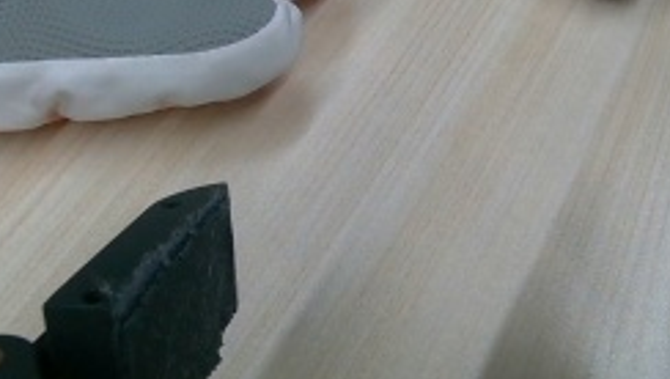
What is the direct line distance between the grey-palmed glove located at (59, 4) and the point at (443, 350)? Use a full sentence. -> The straight-line distance between the grey-palmed glove located at (59, 4) and the point at (443, 350) is 11.0 centimetres.
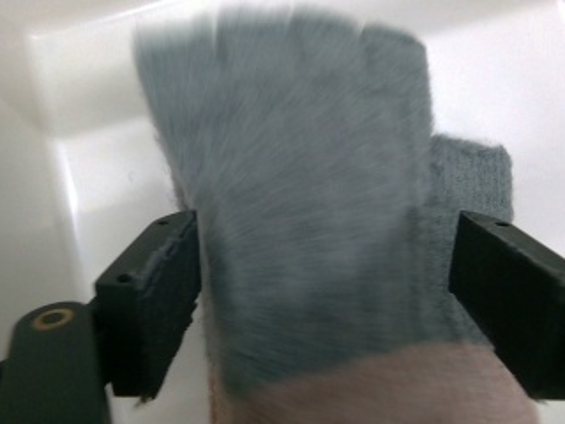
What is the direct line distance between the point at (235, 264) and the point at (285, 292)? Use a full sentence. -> The straight-line distance between the point at (235, 264) and the point at (285, 292) is 1.6 centimetres.
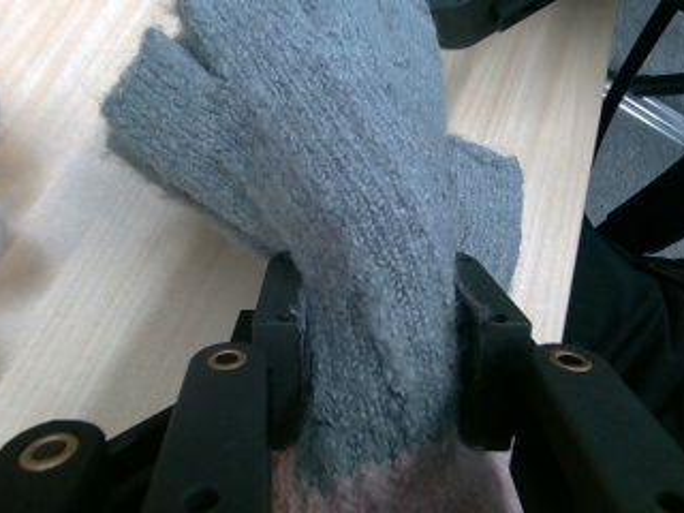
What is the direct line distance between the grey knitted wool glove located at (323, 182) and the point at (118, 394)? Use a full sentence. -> The straight-line distance between the grey knitted wool glove located at (323, 182) and the point at (118, 394) is 8.9 centimetres.
